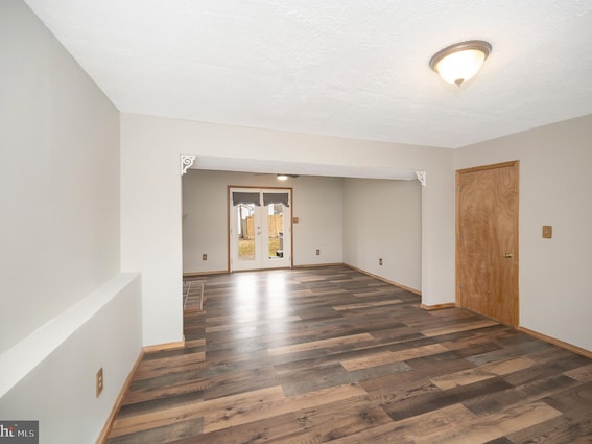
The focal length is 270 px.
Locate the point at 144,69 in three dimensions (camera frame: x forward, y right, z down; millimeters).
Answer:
(1844, -1028, -1037)

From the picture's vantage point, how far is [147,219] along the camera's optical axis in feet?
8.96

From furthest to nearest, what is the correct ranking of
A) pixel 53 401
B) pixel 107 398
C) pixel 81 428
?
pixel 107 398 > pixel 81 428 > pixel 53 401

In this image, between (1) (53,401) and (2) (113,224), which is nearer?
(1) (53,401)

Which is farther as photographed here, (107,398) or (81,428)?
(107,398)

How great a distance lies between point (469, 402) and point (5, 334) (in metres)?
2.80

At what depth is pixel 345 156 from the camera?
3.43m

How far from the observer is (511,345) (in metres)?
2.86

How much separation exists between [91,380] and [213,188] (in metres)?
5.08

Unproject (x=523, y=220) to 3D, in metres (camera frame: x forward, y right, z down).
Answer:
(3.17, 2.74, -0.01)

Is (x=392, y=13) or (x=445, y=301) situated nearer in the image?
(x=392, y=13)

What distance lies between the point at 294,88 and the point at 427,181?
267cm

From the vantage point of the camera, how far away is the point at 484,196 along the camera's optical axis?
3592 mm

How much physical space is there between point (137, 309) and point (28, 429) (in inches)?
65.6

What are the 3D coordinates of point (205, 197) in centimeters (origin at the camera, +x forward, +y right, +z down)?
(625, -210, -56)

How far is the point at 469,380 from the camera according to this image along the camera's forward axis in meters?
2.26

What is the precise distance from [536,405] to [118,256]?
3682 mm

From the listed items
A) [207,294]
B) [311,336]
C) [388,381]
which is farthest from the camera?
[207,294]

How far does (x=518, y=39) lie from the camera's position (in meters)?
1.46

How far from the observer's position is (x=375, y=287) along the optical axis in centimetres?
512

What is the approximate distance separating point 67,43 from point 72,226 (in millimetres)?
1061

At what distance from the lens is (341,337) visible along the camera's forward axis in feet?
10.1

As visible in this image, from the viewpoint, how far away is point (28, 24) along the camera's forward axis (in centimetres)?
129
